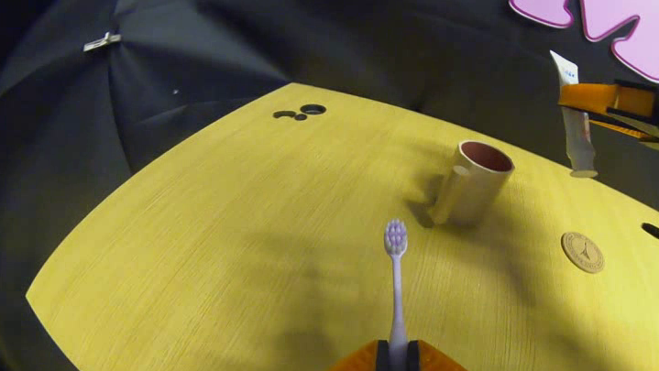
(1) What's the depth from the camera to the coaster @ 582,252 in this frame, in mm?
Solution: 308 mm
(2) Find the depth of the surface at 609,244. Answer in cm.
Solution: 32.6 cm
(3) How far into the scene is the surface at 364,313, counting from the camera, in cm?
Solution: 23.7 cm
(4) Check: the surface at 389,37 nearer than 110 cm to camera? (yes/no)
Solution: yes
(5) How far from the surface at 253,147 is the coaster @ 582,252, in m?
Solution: 0.539 m
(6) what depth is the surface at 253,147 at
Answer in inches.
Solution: 17.4 in
